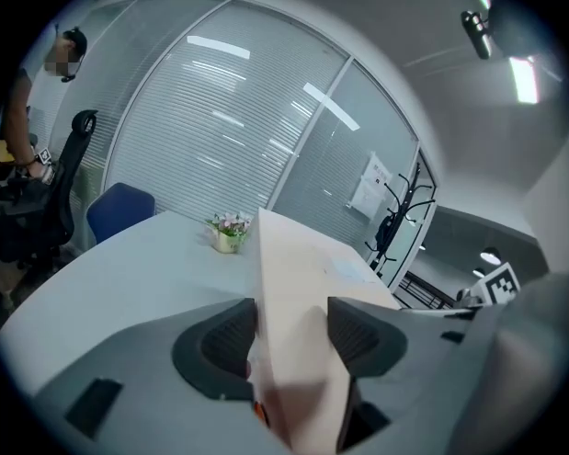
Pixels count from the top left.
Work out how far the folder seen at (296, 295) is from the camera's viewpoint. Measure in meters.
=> 0.104 m
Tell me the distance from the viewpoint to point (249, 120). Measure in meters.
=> 0.645 m
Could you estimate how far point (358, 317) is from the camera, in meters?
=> 0.060 m
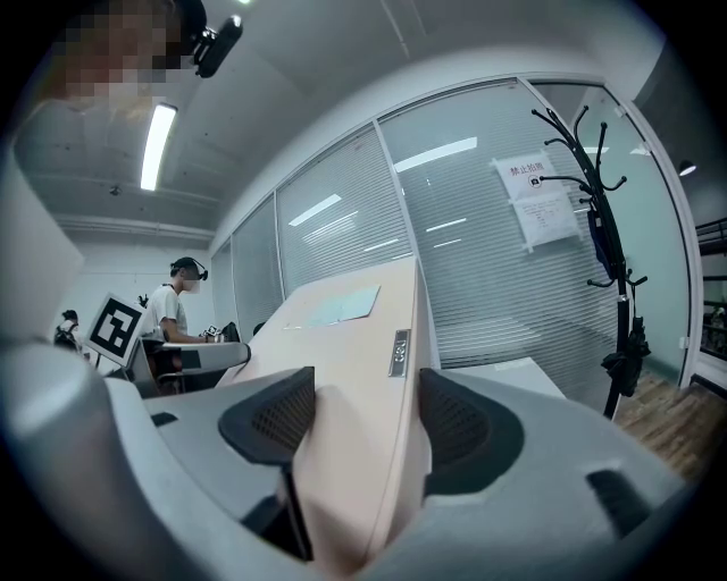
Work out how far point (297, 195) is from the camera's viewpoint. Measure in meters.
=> 1.302 m
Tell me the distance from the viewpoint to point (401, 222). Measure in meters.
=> 0.887 m
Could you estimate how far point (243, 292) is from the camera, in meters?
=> 1.755 m
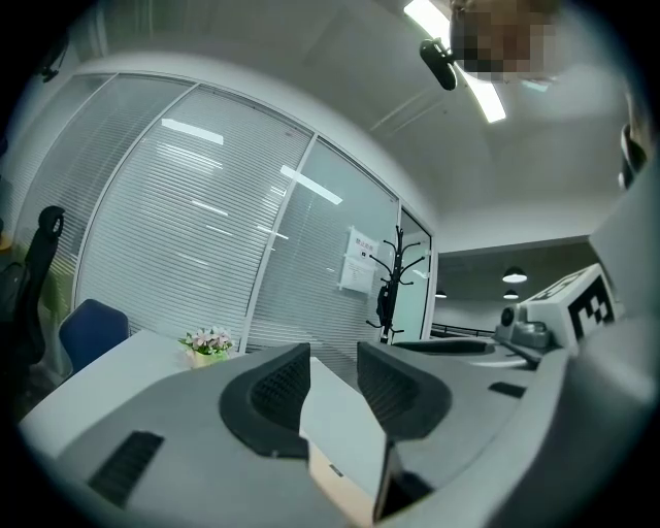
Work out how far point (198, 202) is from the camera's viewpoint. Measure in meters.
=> 0.642 m
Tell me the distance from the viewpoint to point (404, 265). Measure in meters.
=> 1.616 m
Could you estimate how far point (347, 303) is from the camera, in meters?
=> 1.105 m
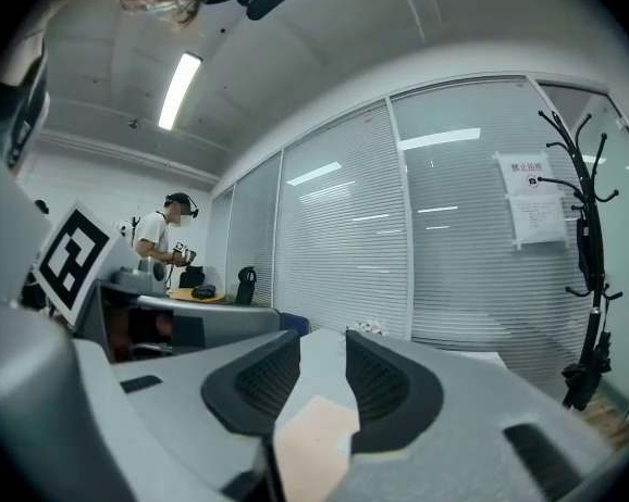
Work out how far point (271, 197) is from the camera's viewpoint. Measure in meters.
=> 1.590 m
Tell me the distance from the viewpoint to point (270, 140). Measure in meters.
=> 1.774 m
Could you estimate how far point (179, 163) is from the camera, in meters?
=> 2.130 m
